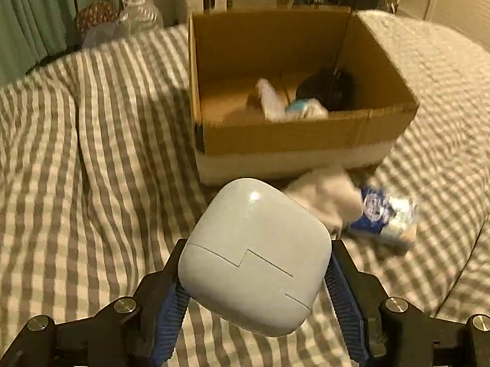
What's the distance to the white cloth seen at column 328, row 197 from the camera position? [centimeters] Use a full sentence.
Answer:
The white cloth seen at column 328, row 197 lies at roughly 27.0cm from the camera.
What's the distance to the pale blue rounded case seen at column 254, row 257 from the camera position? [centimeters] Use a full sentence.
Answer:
The pale blue rounded case seen at column 254, row 257 lies at roughly 8.9cm from the camera.
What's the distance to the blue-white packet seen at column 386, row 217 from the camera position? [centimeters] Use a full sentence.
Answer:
The blue-white packet seen at column 386, row 217 lies at roughly 28.6cm from the camera.
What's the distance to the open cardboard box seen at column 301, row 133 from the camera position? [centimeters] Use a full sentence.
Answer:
The open cardboard box seen at column 301, row 133 lies at roughly 25.6cm from the camera.
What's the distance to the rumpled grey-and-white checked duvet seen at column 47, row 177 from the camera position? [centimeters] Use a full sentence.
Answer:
The rumpled grey-and-white checked duvet seen at column 47, row 177 lies at roughly 24.0cm from the camera.
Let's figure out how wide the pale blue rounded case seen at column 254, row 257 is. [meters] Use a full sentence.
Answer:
The physical width of the pale blue rounded case seen at column 254, row 257 comes out to 0.045m.
